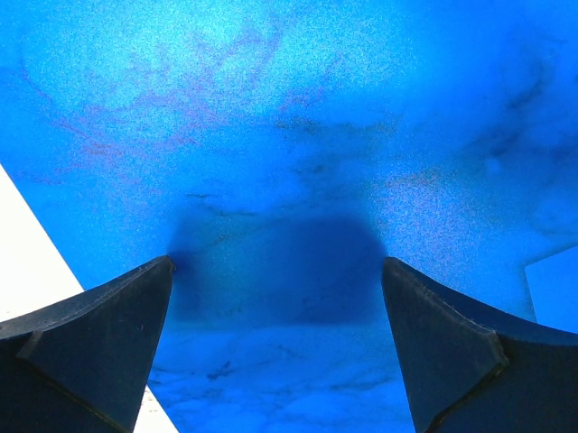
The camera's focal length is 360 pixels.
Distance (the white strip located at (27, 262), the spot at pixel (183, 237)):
6.8 centimetres
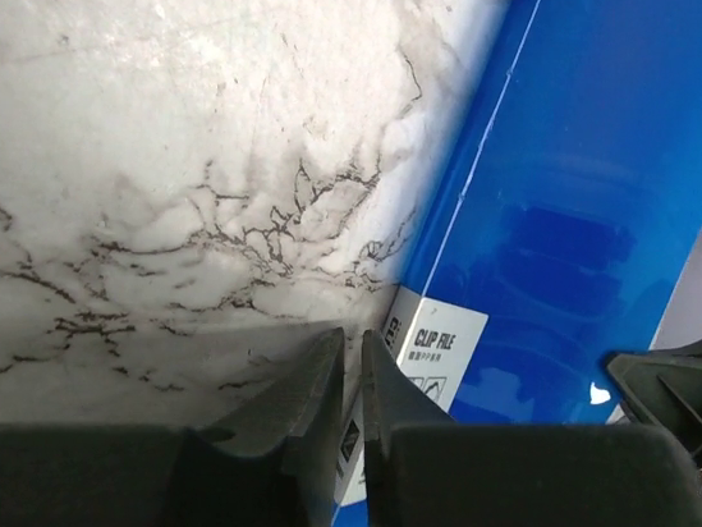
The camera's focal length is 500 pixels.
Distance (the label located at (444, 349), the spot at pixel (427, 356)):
1.2 centimetres
